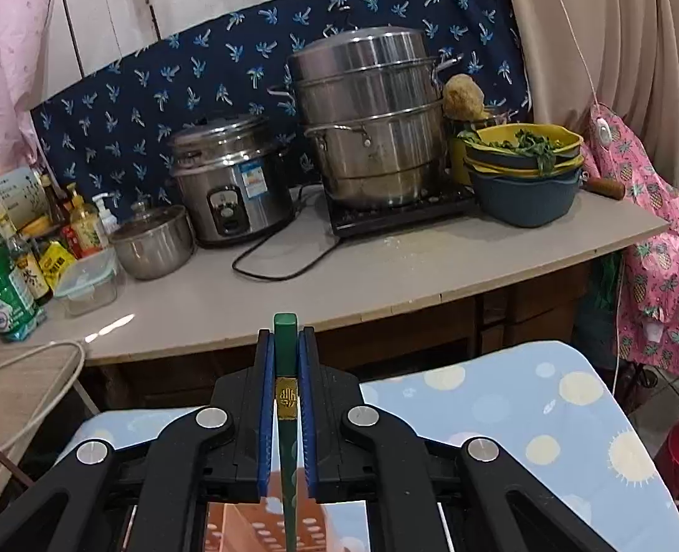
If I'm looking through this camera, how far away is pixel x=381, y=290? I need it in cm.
56.2 centimeters.
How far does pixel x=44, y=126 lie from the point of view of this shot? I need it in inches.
33.7 inches.
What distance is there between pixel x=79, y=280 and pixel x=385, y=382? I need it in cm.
62.4 centimeters.
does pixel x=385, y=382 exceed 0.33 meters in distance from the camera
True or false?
True.
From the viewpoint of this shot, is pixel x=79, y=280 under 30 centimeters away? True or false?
False.
